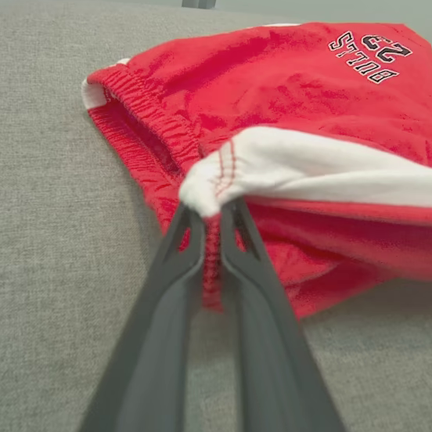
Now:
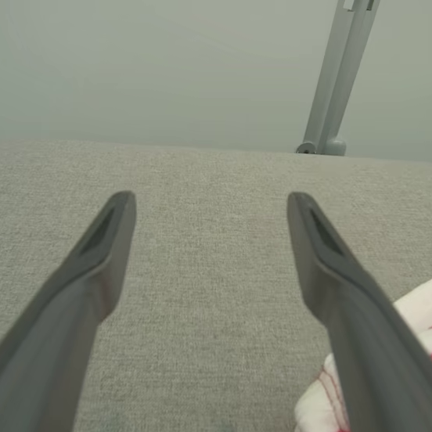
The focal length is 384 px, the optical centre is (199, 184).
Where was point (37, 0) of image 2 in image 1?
out of view
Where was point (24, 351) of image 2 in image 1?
on the gripper
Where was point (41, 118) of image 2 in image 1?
out of view
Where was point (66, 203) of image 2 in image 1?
out of view
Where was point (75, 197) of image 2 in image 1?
out of view
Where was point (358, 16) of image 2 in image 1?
out of view
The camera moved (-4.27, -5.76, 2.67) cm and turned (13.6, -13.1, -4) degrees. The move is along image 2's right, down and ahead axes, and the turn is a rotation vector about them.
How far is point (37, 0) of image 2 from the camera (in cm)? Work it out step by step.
Same point in image 1: out of view, so can't triangulate
Depth ≈ 55.0 cm
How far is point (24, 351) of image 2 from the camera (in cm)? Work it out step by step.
Same point in image 1: it moves with the camera, so can't triangulate
Depth ≈ 6.2 cm
